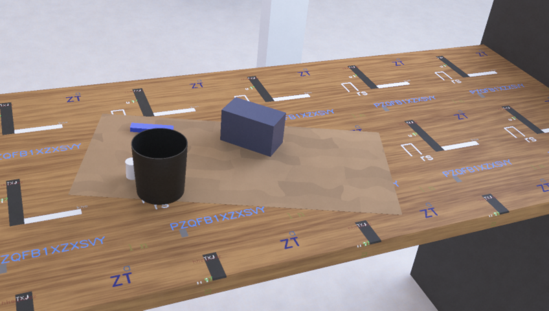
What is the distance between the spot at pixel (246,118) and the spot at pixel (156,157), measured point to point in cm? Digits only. 17
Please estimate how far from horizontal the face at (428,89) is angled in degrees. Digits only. 0
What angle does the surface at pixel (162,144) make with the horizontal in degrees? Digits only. 87
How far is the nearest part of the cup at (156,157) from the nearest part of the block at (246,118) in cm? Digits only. 13
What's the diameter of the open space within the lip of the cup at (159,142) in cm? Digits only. 8
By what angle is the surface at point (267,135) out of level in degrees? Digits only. 90
